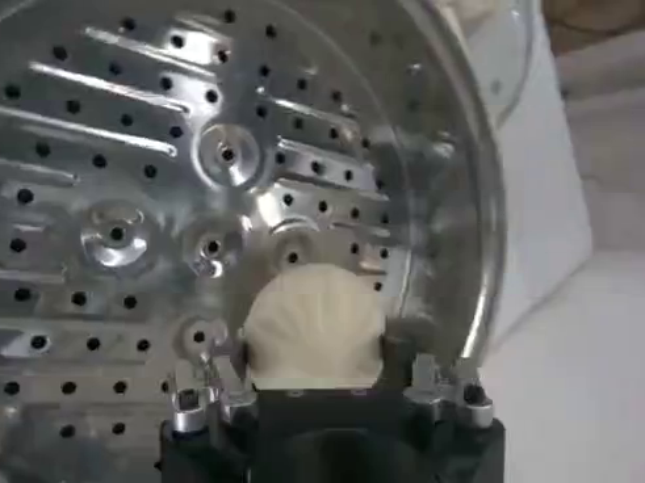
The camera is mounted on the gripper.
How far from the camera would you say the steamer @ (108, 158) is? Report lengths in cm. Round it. 21 cm.
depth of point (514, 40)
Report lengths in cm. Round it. 57 cm.
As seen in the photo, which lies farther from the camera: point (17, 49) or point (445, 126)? Point (445, 126).
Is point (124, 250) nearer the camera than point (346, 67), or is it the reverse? Point (124, 250).
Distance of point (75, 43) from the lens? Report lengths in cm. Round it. 20 cm.
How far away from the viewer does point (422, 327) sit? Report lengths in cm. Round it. 27 cm.
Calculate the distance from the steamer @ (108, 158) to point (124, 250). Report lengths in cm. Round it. 5 cm.
